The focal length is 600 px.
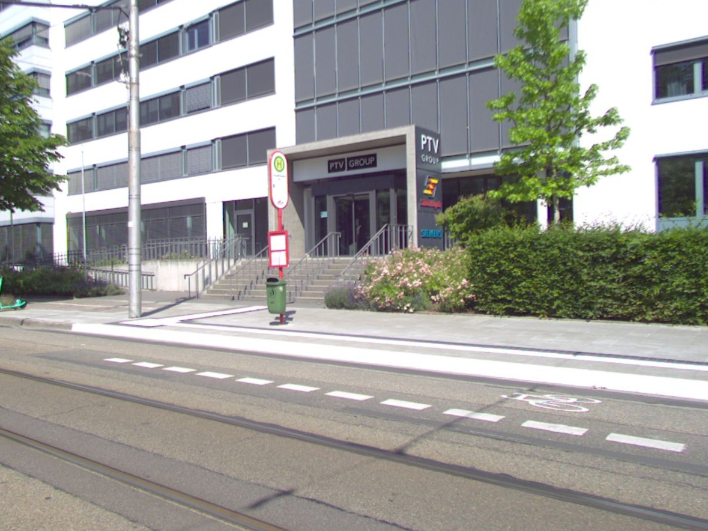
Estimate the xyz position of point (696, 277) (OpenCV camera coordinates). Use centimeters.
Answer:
(593, 20, 1153)

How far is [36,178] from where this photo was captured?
19.2 m

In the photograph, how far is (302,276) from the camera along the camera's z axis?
775 inches

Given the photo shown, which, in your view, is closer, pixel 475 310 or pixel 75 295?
pixel 475 310

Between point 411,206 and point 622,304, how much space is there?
356 inches

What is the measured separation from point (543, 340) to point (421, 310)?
466 centimetres

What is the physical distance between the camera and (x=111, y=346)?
1047 centimetres

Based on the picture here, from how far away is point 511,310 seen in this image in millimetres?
13530

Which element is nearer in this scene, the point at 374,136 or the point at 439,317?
the point at 439,317

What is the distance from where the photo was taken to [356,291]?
49.6ft

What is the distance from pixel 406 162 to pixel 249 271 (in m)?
6.30

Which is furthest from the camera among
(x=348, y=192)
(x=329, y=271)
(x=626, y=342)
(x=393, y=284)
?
(x=348, y=192)

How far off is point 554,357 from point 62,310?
51.9 ft

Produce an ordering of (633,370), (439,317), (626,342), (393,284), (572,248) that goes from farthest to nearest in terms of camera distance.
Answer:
(393,284) → (439,317) → (572,248) → (626,342) → (633,370)

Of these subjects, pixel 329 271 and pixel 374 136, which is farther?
pixel 374 136

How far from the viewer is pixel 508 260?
1320 cm

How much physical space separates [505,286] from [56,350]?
29.8 feet

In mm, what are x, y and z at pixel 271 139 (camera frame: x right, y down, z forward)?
(-3744, -5583, 26888)

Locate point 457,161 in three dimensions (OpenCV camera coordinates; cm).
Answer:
(358, -354, 2175)

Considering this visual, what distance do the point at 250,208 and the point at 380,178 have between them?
1071 centimetres

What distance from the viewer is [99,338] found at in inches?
473

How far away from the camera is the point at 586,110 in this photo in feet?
45.2

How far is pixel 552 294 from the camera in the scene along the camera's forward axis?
1279 centimetres
